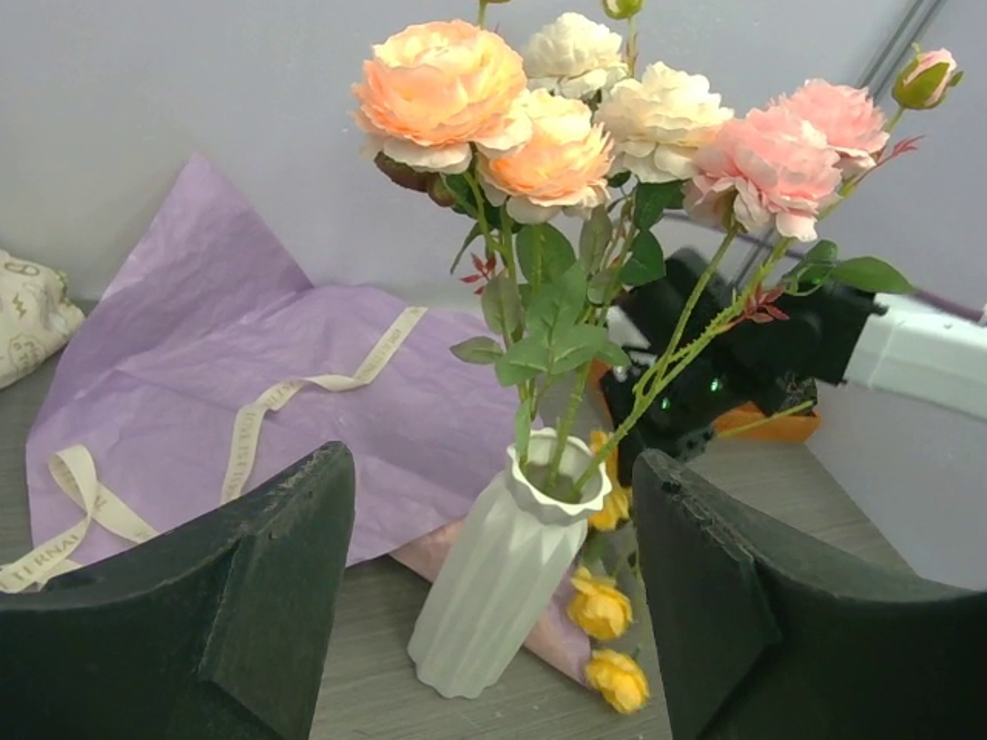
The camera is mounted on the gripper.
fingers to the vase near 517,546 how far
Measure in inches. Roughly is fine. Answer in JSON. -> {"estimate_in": 11}
